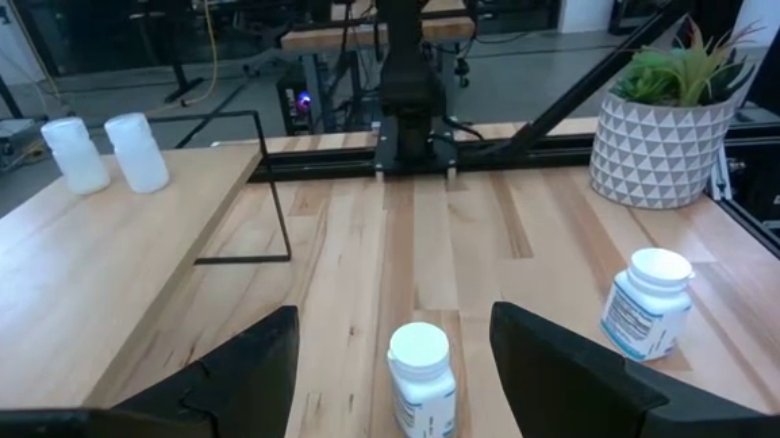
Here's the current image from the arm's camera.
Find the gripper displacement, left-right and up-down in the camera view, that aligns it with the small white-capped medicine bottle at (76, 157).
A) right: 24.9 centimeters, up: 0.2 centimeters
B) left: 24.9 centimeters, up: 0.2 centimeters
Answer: B)
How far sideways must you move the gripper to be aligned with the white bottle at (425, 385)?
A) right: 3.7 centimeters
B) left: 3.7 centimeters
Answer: A)
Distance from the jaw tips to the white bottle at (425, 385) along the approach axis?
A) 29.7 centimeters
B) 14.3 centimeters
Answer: B)
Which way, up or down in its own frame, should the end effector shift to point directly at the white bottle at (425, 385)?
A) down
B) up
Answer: A)
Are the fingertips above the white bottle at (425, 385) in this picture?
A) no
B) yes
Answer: B)
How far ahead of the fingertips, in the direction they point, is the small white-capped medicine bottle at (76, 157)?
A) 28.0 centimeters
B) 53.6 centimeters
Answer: A)
